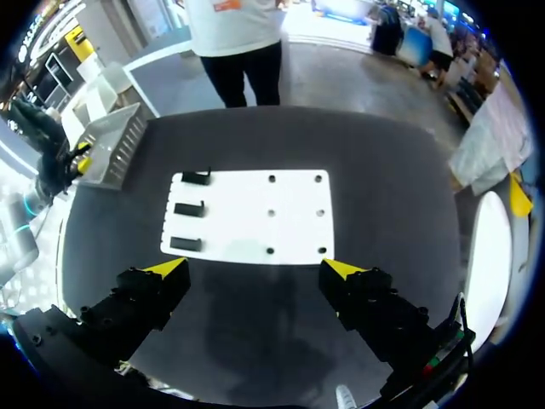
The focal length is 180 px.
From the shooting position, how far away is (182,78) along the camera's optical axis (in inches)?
58.24

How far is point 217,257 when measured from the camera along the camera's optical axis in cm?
27.3

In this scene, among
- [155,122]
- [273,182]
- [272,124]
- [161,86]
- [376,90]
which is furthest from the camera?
[376,90]

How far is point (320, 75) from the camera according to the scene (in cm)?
144.7

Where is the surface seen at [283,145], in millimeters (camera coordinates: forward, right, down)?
(337, 41, -103)

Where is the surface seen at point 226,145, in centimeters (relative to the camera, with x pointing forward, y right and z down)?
(35.0, -7.1, -10.9)

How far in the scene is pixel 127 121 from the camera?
0.32 metres

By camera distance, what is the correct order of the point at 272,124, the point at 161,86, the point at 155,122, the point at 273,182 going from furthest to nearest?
the point at 161,86 > the point at 155,122 > the point at 272,124 > the point at 273,182

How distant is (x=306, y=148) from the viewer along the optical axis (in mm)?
329

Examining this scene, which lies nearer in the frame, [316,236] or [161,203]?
[316,236]

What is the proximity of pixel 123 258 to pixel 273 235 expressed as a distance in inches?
12.65

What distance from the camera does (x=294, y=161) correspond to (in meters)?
0.32

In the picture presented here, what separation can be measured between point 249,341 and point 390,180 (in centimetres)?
38.5

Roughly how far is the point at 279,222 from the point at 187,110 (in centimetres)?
158.2

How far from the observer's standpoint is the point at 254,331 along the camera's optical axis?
0.760ft

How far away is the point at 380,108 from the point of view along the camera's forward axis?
1235mm

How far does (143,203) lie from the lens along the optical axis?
326 mm

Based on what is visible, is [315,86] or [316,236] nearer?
[316,236]

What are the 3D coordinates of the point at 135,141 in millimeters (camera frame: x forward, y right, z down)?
(376, -334, -154)

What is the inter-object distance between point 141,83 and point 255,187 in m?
1.52

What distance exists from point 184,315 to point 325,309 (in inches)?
9.35

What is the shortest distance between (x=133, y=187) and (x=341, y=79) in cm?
193.4

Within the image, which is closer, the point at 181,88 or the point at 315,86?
the point at 315,86
